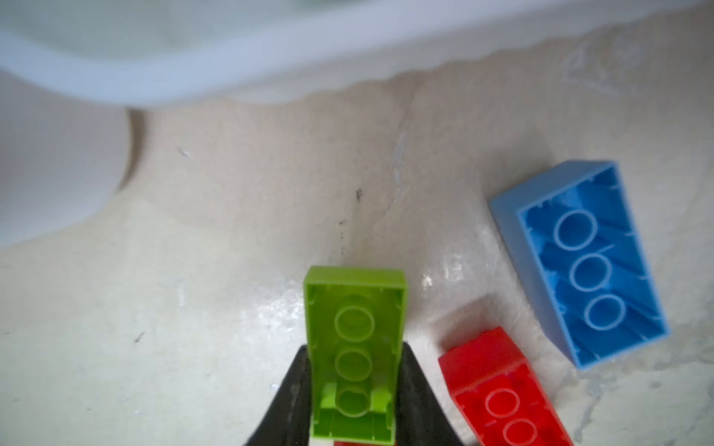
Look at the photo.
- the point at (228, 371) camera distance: 13.0 centimeters
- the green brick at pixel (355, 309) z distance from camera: 8.3 centimeters
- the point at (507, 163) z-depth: 10.0 centimeters
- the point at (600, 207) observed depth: 8.5 centimeters
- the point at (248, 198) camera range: 10.9 centimeters
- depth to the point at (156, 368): 13.2 centimeters
